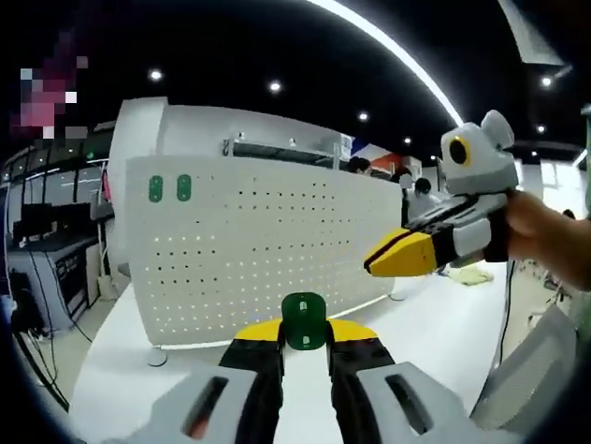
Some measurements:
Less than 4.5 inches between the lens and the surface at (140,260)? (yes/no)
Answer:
no
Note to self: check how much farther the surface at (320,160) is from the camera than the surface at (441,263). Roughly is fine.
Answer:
The surface at (320,160) is farther by 113 inches.
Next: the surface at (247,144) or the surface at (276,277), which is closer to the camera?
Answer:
The nearer one is the surface at (276,277).
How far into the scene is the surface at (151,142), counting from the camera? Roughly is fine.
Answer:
Maybe 72 inches.
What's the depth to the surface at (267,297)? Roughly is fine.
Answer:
I'd say 15 inches.
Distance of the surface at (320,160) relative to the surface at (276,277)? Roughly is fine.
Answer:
About 112 inches apart.
